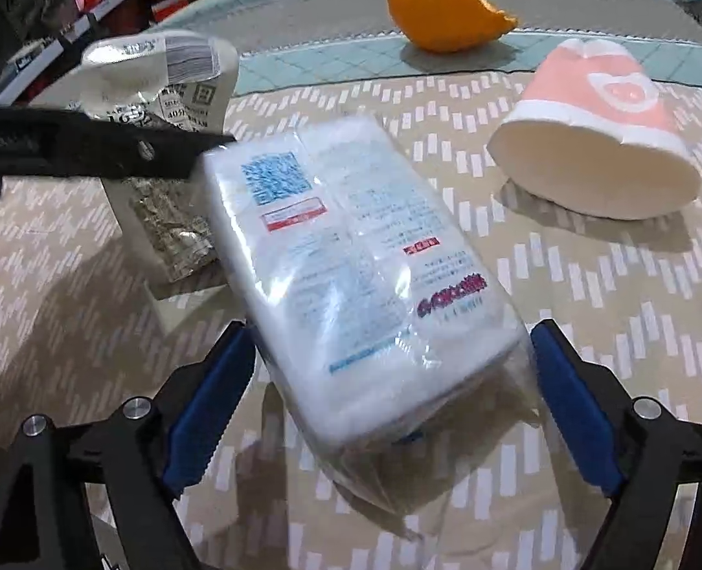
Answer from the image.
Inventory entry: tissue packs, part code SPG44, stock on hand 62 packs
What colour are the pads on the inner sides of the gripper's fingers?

The pads are dark blue.

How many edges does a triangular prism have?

A triangular prism has nine edges.

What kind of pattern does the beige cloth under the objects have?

Rows of short white slanted dashes

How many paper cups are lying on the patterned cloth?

Just one

From this vantage point, how far off is the surface at (682, 120)? Tell me briefly.

Maybe 0.168 m.

Find the distance between the pink-and-white paper cup at (592, 148) and the camera. Tell me briefly.

It's roughly 0.126 m from the lens.

Measure how far the surface at (147, 17) and the pink-and-white paper cup at (592, 148) are from each other. Tell me briefly.

I get 2.308 m.

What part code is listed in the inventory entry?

The part code listed is SPG44.

Depth estimate for the surface at (70, 184), please. Tell me briefly.

It's about 0.258 m away.

